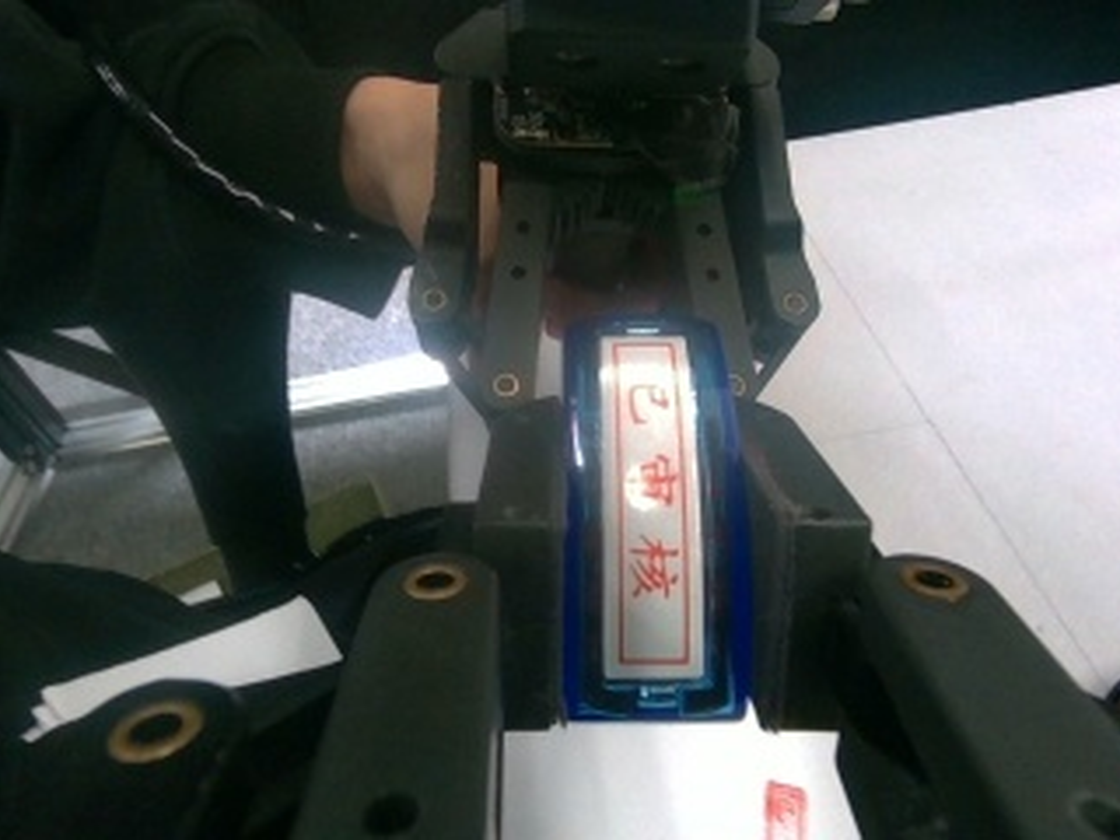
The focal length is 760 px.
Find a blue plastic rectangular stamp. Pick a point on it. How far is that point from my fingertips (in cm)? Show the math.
Where the fingertips would meet: pixel (629, 463), depth ≈ 11.2 cm
Blue plastic rectangular stamp: pixel (656, 540), depth ≈ 8.3 cm
Ahead = object depth − fingertip depth = 8.3 − 11.2 = -2.9 cm
Right of the fingertips ≈ 0.1 cm
Down from the fingertips ≈ 0.7 cm
Straight-line distance = √(ahead² + right² + down²) = √((-2.9)² + 0.1² + 0.7²) = 3.0 cm
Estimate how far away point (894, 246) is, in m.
0.393
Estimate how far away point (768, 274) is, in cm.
15.0
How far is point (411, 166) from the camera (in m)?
0.228
